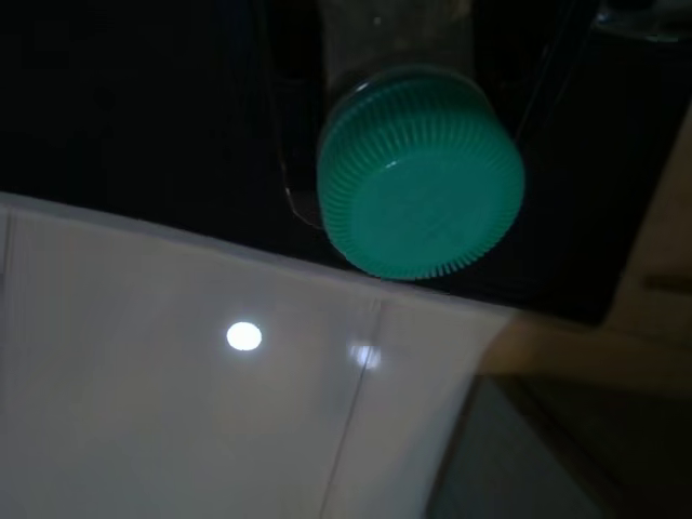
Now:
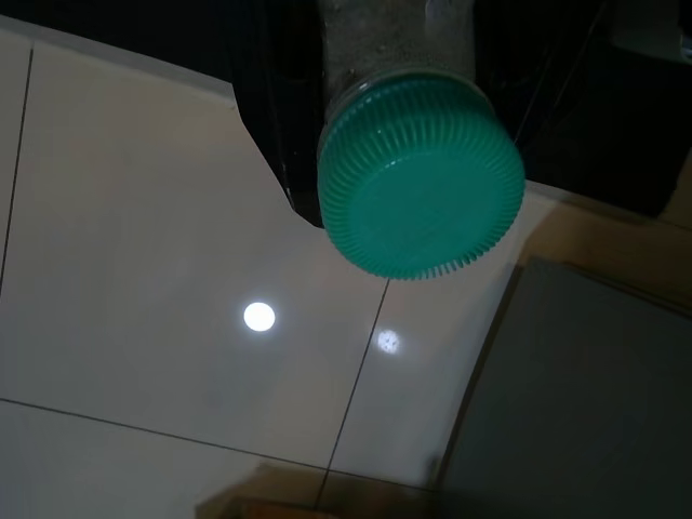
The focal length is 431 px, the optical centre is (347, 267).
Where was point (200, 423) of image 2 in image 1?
out of view
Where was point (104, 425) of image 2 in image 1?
out of view
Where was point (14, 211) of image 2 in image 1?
out of view
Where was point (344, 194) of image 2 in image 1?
on the gripper
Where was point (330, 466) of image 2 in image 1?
out of view
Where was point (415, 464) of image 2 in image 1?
out of view
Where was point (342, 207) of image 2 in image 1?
on the gripper
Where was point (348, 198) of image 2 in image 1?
on the gripper
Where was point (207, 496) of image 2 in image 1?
out of view
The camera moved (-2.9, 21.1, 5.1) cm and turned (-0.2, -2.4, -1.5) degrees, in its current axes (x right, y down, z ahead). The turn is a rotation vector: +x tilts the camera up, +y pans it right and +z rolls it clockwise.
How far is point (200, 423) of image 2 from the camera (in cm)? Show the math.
In image 1: out of view, so can't triangulate
Estimated depth ≈ 74.0 cm
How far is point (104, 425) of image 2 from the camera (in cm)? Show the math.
In image 1: out of view, so can't triangulate
Estimated depth ≈ 72.0 cm
